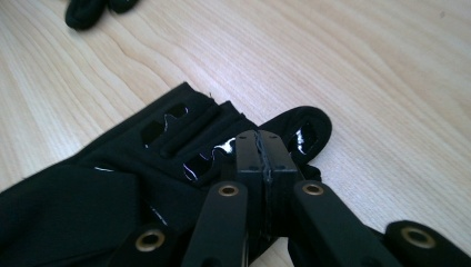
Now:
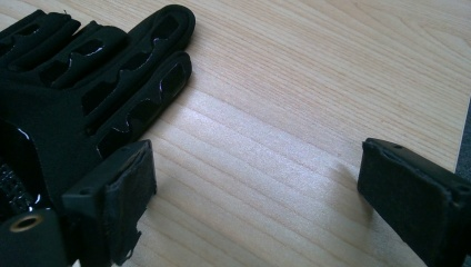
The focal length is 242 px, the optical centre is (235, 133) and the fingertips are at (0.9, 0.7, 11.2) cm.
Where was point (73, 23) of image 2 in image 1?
[216, 109]
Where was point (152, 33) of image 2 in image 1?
[289, 142]
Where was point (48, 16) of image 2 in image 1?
[194, 95]
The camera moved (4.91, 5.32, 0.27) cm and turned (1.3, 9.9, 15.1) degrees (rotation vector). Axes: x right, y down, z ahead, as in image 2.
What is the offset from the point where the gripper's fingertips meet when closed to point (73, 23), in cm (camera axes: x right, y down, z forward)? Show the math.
In image 1: (216, 109)
Lens distortion: small
Without the rotation = (216, 109) rotated by (-1.3, -9.9, -15.1) degrees = (168, 125)
Shift in y = 125 − 23 = 102 px
Pixels from centre = 125 − 133 = -8 px
Depth = (focal length × move down − pixels from centre × move ahead) ÷ shift = (242 × 5.32 − (-8) × 0.27) ÷ 102 = (1287.44 − (-2.16)) ÷ 102 = 1289.6 ÷ 102 = 12.6 cm
Right of the camera = (x − centre x) × depth ÷ focal length = (73 − 235) × 12.6 ÷ 242 = -8.4 cm
Down from the camera = (y − centre y) × depth ÷ focal length = (23 − 133) × 12.6 ÷ 242 = -5.7 cm
Offset = (right, down, depth) − fingertips = (-8.4, -5.7, 12.6) − (0.9, 0.7, 11.2) = (-9.3, -6.4, 1.4) cm
Is that point where the fingertips would close? no
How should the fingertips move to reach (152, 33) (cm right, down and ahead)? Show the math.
In image 1: (289, 142)
Lens distortion: small
Without the rotation = (289, 142) rotated by (-1.3, -9.9, -15.1) degrees = (248, 139)
Shift in y = 139 − 33 = 106 px
Pixels from centre = 139 − 133 = 6 px
Depth = (focal length × move down − pixels from centre × move ahead) ÷ shift = (242 × 5.32 − 6 × 0.27) ÷ 106 = (1287.44 − 1.62) ÷ 106 = 1285.82 ÷ 106 = 12.1 cm
Right of the camera = (x − centre x) × depth ÷ focal length = (152 − 235) × 12.1 ÷ 242 = -4.1 cm
Down from the camera = (y − centre y) × depth ÷ focal length = (33 − 133) × 12.1 ÷ 242 = -5.0 cm
Offset = (right, down, depth) − fingertips = (-4.1, -5.0, 12.1) − (0.9, 0.7, 11.2) = (-5.0, -5.7, 0.9) cm
Is that point where the fingertips would close? no
